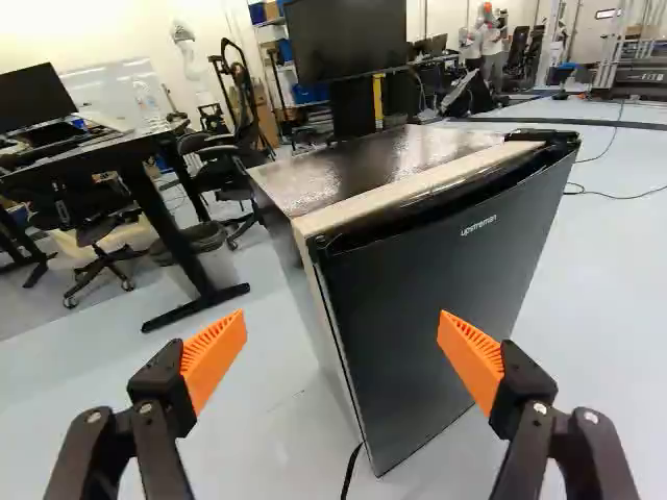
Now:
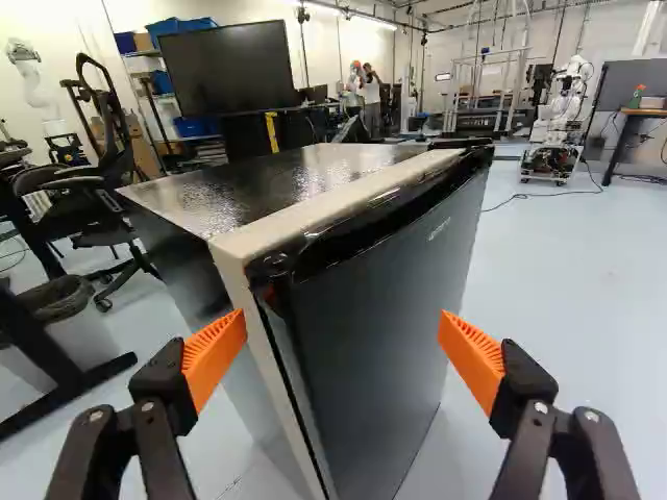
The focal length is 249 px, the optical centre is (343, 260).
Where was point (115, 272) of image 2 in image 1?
[241, 221]
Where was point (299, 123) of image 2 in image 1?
[408, 82]
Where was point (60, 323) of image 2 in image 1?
[205, 254]
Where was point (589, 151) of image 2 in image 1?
out of view
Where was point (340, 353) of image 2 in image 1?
[364, 306]
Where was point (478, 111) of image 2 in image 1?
[650, 62]
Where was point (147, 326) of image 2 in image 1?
[258, 266]
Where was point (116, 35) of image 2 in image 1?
[250, 7]
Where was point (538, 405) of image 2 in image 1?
on the gripper
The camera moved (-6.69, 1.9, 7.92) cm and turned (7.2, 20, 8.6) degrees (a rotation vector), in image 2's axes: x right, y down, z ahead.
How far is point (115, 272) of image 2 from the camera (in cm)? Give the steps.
Same point in image 1: (241, 221)
Lens distortion: small
With the camera's turn undone = (241, 221) rotated by (-7.2, -20, -8.6) degrees = (115, 274)
Shift in y = 274 - 272 = 2 px, too small to triangulate
Depth by eye ≈ 166.0 cm
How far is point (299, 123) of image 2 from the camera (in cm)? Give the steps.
Same point in image 1: (408, 82)
Lens distortion: small
With the camera's turn undone = (408, 82) rotated by (-7.2, -20, -8.6) degrees = (296, 126)
Shift in x = 296 - 299 = -3 px, too small to triangulate
Depth by eye ≈ 403.8 cm
